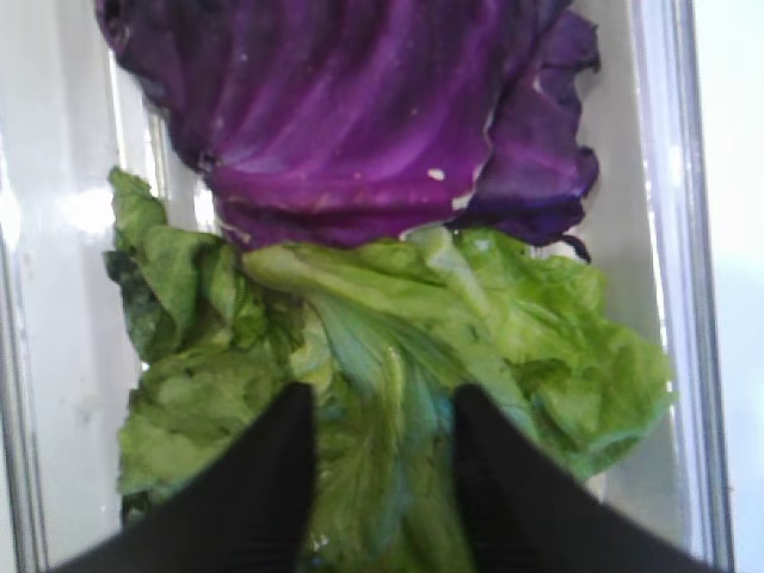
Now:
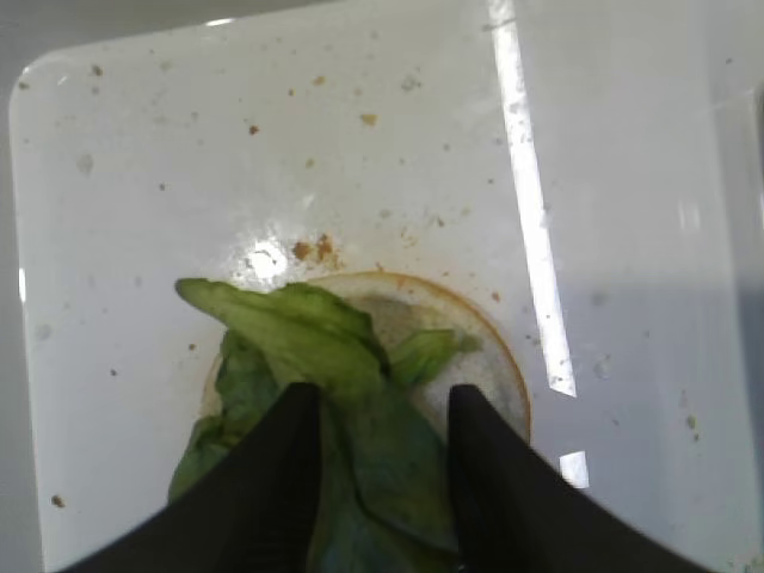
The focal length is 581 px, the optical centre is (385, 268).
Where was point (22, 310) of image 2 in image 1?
out of view
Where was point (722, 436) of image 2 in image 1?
[45, 269]
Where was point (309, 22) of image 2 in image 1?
out of view
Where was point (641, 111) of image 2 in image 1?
out of view
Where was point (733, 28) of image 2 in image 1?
out of view
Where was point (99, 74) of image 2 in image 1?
out of view
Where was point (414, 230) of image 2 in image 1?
out of view
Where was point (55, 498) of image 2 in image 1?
out of view
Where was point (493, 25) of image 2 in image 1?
out of view
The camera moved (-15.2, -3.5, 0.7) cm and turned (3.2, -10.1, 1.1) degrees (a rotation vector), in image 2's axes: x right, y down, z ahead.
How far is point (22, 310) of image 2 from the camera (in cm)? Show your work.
Same point in image 1: out of view, so can't triangulate
Estimated depth ≈ 18.0 cm
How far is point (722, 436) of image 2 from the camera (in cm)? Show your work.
Same point in image 1: (45, 269)
Lens distortion: small
Without the rotation = (45, 269) rotated by (-3.2, 10.1, -1.1) degrees = (171, 305)
Shift in x = 171 - 722 = -551 px
Pixels from centre = 171 - 385 = -214 px
Depth = (focal length · move right - pixels from centre · move ahead) / shift = (581 · (-15.2) - (-214) · 0.7) / (-551) = (-8831.2 - (-149.8)) / (-551) = -8681.4 / (-551) = 15.8 cm
